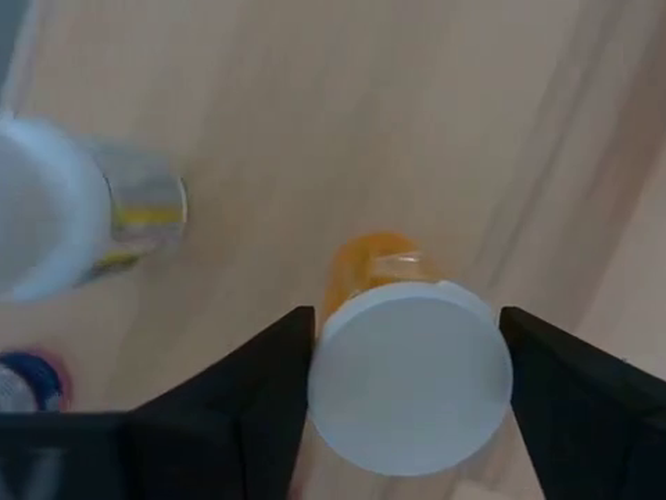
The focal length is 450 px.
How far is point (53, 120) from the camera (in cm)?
17.7
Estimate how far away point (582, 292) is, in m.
0.231
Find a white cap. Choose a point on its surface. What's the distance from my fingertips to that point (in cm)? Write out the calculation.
Where the fingertips would meet: at (413, 333), depth ≈ 11.0 cm
White cap: at (408, 375), depth ≈ 9.2 cm
Ahead = object depth − fingertip depth = 9.2 − 11.0 = -1.8 cm
Right of the fingertips ≈ -0.3 cm
Down from the fingertips ≈ 0.6 cm
Total distance = √(ahead² + right² + down²) = √((-1.8)² + (-0.3)² + 0.6²) = 1.9 cm
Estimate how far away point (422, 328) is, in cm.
9.0
